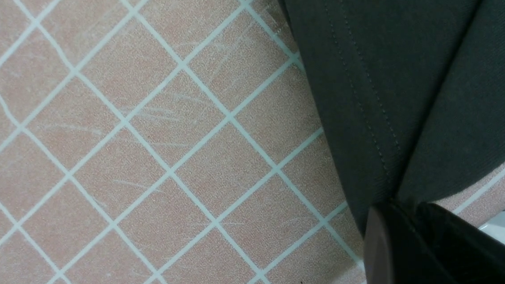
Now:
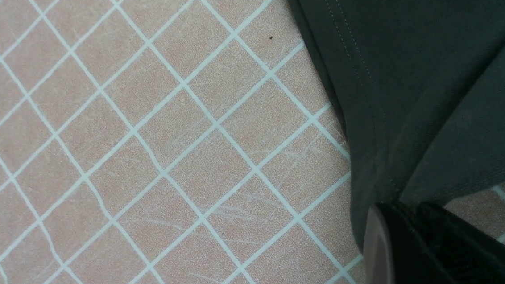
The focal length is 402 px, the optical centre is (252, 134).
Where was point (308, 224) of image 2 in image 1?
[240, 122]
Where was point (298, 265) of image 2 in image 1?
[231, 166]
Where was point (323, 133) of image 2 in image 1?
[257, 20]
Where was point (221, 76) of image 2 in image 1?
out of view
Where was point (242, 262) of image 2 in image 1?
[170, 165]
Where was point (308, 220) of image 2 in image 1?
[240, 118]
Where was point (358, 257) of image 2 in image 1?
[294, 152]
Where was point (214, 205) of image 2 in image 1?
[137, 106]
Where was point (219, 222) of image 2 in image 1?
[143, 125]
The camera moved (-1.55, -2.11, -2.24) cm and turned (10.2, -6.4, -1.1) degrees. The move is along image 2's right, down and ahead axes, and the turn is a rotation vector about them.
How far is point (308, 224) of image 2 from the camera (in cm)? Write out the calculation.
Same point in image 1: (240, 122)
Lens distortion: small
Without the rotation = (240, 122) rotated by (-10.2, 6.4, 1.1) degrees = (285, 194)
Shift in y = 194 − 224 = -30 px
Pixels from centre = 194 − 134 = 60 px
Depth = (focal length × move down − pixels from centre × move ahead) ÷ shift = (402 × (-2.11) − 60 × (-2.24)) ÷ (-30) = (-848.22 − (-134.4)) ÷ (-30) = -713.82 ÷ (-30) = 23.8 cm
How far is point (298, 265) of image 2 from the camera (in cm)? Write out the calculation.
Same point in image 1: (231, 166)
Lens distortion: small
Without the rotation = (231, 166) rotated by (-10.2, 6.4, 1.1) degrees = (275, 240)
Shift in y = 240 − 265 = -25 px
Pixels from centre = 240 − 134 = 106 px
Depth = (focal length × move down − pixels from centre × move ahead) ÷ shift = (402 × (-2.11) − 106 × (-2.24)) ÷ (-25) = (-848.22 − (-237.44)) ÷ (-25) = -610.78 ÷ (-25) = 24.4 cm
